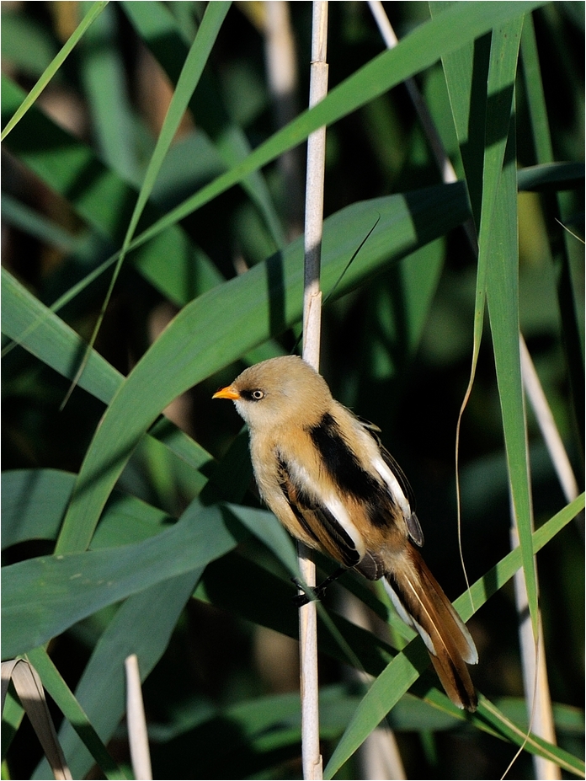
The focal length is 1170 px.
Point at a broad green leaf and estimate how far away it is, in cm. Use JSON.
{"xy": [246, 329], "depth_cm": 39.2}
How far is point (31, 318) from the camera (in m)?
0.390
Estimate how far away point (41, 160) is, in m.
0.438
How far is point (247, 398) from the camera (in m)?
0.444
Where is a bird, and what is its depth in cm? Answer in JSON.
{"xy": [348, 502], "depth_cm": 42.6}
